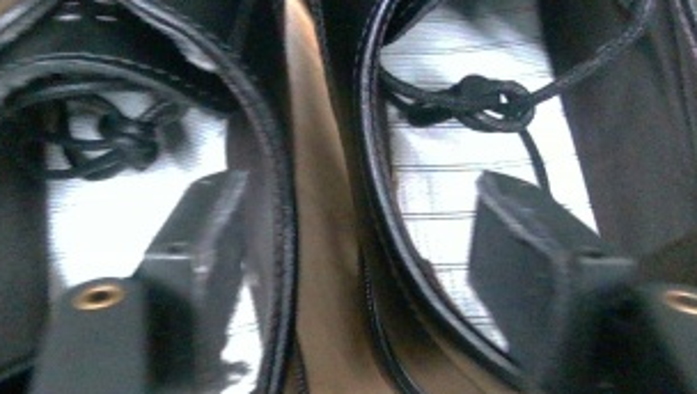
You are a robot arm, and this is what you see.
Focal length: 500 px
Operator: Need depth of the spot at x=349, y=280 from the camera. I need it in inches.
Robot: 7.1 in
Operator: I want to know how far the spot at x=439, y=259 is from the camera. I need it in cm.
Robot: 18.7 cm
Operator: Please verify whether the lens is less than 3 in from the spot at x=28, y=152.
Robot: no
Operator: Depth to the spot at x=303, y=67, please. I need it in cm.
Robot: 19.9 cm
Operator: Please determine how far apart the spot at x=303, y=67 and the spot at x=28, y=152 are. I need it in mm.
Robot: 107 mm
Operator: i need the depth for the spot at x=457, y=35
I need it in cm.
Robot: 21.1 cm
